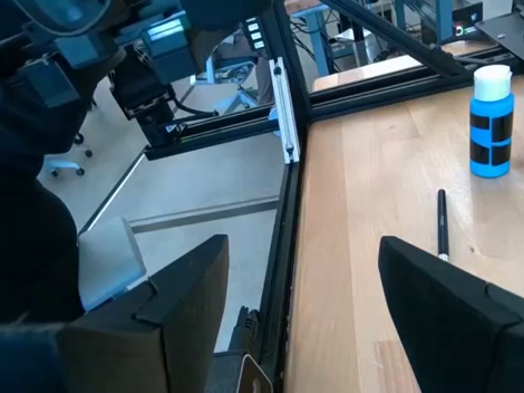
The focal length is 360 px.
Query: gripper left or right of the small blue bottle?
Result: left
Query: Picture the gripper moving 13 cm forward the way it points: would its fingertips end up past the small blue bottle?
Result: no
